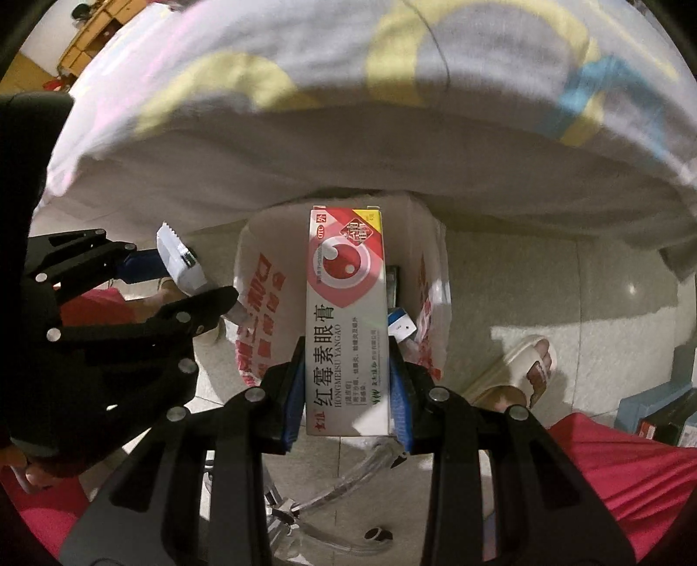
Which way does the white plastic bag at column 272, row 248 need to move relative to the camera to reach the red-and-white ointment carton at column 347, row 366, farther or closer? Closer.
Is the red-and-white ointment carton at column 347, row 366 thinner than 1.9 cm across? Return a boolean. False
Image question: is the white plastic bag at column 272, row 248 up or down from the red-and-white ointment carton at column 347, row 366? Up.
